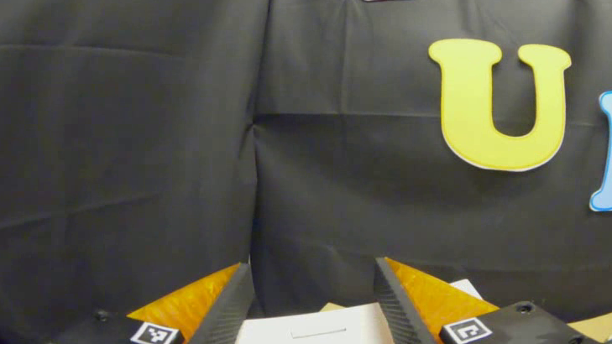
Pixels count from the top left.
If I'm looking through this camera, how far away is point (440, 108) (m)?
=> Close to 0.528 m.
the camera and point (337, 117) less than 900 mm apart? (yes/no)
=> Yes.
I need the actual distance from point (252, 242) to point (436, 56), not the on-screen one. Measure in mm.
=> I get 827 mm.
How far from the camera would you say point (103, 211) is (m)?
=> Roughly 0.487 m from the viewpoint.
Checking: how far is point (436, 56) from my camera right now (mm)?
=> Around 492 mm.
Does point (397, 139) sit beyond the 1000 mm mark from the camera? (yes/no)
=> No.
